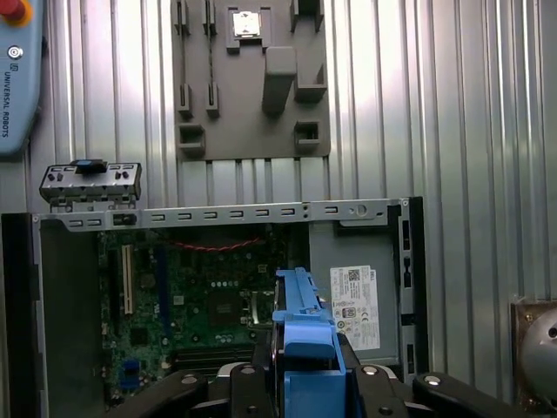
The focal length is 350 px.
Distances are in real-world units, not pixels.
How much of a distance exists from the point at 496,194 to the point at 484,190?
19 millimetres

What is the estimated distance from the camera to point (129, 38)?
0.457 metres

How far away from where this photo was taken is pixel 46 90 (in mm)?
449

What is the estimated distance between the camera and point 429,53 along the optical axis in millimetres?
482

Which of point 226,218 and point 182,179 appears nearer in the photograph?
point 226,218

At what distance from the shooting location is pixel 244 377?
102 mm

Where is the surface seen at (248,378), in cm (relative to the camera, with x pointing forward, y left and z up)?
(10.1, 0.9, -4.9)

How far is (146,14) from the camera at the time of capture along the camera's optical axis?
459 millimetres

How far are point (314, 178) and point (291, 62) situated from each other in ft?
0.585

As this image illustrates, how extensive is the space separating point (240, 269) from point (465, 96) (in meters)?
0.397

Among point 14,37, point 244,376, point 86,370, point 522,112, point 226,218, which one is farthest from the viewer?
point 522,112

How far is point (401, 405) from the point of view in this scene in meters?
0.089

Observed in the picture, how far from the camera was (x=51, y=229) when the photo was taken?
1.021ft

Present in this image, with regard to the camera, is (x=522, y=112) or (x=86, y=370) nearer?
(x=86, y=370)

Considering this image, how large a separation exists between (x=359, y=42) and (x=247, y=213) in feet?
1.087

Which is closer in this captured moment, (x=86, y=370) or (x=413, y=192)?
(x=86, y=370)

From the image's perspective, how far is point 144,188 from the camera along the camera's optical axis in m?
0.456

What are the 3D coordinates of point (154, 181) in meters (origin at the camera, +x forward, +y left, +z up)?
(0.458, 0.165, 0.042)

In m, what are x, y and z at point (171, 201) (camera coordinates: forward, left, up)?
(0.458, 0.143, 0.016)

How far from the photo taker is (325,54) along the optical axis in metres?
0.468

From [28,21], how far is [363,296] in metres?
0.505

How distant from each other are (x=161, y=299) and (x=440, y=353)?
389 mm

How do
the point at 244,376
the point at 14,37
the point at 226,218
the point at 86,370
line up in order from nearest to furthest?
the point at 244,376
the point at 226,218
the point at 86,370
the point at 14,37
